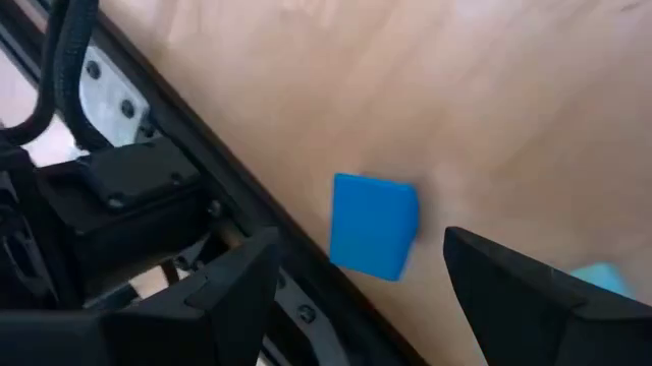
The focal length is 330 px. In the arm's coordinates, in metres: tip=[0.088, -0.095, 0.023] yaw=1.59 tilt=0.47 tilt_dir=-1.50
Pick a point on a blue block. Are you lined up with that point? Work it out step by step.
Blue block: pixel (374, 224)
Going straight down, the gripper lands at: (378, 219)
Offset right in the image ≈ -0.001 m
Offset up in the image ≈ -0.003 m
Image right, in the arm's axes = (cos(yaw), sin(yaw)) = (cos(1.59), sin(1.59)) = (-0.019, 1.000)
Image up, in the arm's axes = (-sin(yaw), cos(yaw)) = (-1.000, -0.019)
Move = offset right × image right + offset up × image up = -0.001 × (-0.019, 1.000) + (-0.003) × (-1.000, -0.019) = (0.003, -0.001) m
Target = tip + move = (0.088, -0.095) + (0.003, -0.001) = (0.091, -0.096) m
Distance to move = √(0.003² + (-0.001)²) = 0.003 m
Lined up (within 0.02 m)? 0.003 < 0.02, so yes
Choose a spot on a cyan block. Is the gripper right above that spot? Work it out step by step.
Cyan block: pixel (601, 277)
Going straight down, the gripper lands at: (378, 219)
Offset right in the image ≈ 0.074 m
Offset up in the image ≈ -0.009 m
Image right, in the arm's axes = (cos(yaw), sin(yaw)) = (cos(1.59), sin(1.59)) = (-0.019, 1.000)
Image up, in the arm's axes = (-sin(yaw), cos(yaw)) = (-1.000, -0.019)
Move = offset right × image right + offset up × image up = 0.074 × (-0.019, 1.000) + (-0.009) × (-1.000, -0.019) = (0.008, 0.074) m
Target = tip + move = (0.088, -0.095) + (0.008, 0.074) = (0.096, -0.021) m
Distance to move = √(0.008² + 0.074²) = 0.074 m
Lined up (within 0.02 m)? 0.074 ≥ 0.02, so no
